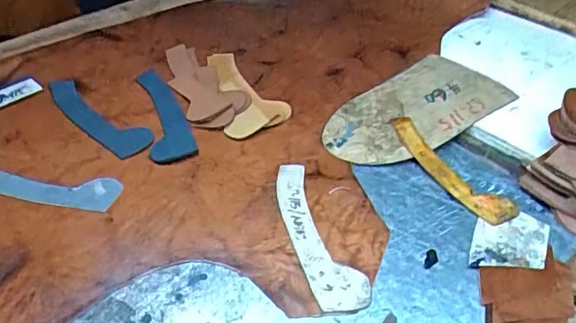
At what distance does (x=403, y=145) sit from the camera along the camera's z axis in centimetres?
66.7

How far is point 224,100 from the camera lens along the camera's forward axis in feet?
2.355

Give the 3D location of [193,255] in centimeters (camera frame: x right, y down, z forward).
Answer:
(-9.7, 9.7, 53.4)

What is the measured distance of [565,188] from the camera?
578 mm

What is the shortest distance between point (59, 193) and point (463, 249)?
17.85 inches

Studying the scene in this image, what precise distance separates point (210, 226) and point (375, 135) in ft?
0.835

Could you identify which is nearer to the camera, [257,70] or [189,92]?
[189,92]

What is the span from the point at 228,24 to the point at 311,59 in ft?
0.592

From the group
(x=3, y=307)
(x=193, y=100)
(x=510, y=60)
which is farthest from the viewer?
(x=510, y=60)

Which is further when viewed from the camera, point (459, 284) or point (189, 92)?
point (189, 92)

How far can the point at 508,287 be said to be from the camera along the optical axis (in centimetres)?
51.1

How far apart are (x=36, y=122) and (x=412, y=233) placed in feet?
1.647

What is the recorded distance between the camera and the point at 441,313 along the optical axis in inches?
19.50

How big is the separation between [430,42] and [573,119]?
0.314m

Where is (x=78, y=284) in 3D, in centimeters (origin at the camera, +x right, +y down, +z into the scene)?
(-20.4, 12.0, 50.7)

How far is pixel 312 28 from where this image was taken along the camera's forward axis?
91.2cm

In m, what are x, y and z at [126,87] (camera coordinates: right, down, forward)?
(-0.234, -0.107, 0.756)

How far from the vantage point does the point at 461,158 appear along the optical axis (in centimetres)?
65.8

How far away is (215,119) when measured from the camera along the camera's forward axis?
68.9 centimetres

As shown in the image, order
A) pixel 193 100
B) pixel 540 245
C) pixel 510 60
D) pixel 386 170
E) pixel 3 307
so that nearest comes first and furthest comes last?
pixel 3 307 < pixel 540 245 < pixel 386 170 < pixel 193 100 < pixel 510 60

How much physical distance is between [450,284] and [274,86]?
39.9 cm

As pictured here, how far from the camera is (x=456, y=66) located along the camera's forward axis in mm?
793

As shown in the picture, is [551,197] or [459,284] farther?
[551,197]
